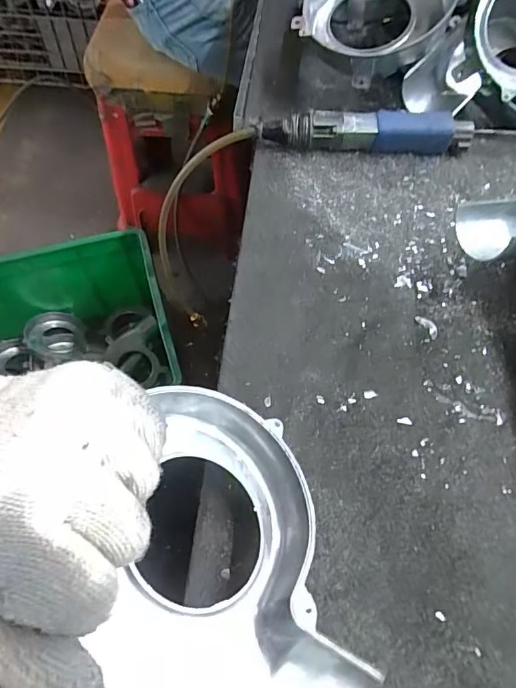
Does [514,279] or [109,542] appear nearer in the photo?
[109,542]

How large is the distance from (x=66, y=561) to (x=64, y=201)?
141.9 centimetres

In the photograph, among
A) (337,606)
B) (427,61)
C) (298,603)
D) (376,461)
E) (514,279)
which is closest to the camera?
(298,603)

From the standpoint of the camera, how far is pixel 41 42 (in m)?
1.387

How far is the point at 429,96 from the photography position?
44.3cm

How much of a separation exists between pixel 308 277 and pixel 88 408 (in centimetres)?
23.5

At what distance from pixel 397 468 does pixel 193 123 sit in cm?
88.3

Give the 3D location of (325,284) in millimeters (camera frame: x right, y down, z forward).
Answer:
(56, -49, 374)

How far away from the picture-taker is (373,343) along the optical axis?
0.350m

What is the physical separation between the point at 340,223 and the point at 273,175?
8.1 cm

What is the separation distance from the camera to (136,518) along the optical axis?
177 millimetres

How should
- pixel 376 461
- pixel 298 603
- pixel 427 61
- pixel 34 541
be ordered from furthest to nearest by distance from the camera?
1. pixel 427 61
2. pixel 376 461
3. pixel 298 603
4. pixel 34 541

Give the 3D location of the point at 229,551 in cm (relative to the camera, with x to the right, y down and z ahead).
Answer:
(-1.8, 13.1, 28.5)

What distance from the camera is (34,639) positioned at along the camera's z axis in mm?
160

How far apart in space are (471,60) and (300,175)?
0.198 meters

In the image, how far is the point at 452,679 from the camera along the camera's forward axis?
256 mm

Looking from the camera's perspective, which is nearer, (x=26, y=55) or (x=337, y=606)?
(x=337, y=606)

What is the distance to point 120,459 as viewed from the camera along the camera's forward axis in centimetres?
18.6

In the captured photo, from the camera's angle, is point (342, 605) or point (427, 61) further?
point (427, 61)

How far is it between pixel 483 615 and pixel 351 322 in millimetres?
209

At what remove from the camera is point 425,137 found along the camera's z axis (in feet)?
1.376

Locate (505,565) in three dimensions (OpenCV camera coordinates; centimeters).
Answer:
(15.6, 14.0, 28.3)

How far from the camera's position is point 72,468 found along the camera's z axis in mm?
168
